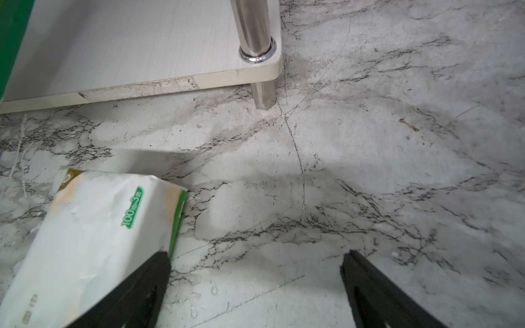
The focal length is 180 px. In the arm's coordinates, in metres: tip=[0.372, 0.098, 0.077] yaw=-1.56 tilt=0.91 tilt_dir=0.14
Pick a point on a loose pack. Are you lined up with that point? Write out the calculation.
Loose pack: at (85, 241)
Where the gripper would land if lowered straight down: (269, 258)
Error right in the picture: about -0.122 m
Error up in the picture: about 0.009 m
Picture right, in the arm's axes = (cos(yaw), sin(yaw)) = (cos(-1.56), sin(-1.56)) = (0.011, -1.000)
Picture up, in the arm's axes = (-sin(yaw), cos(yaw)) = (1.000, 0.011)
Move = error right * picture right + error up * picture up = -0.122 * (0.011, -1.000) + 0.009 * (1.000, 0.011) = (0.008, 0.122) m
New position = tip + move = (0.372, 0.098) + (0.008, 0.122) = (0.380, 0.220) m
Distance to move = sqrt(0.008^2 + 0.122^2) = 0.122 m
Lined up (within 0.02 m)? 0.122 >= 0.02, so no
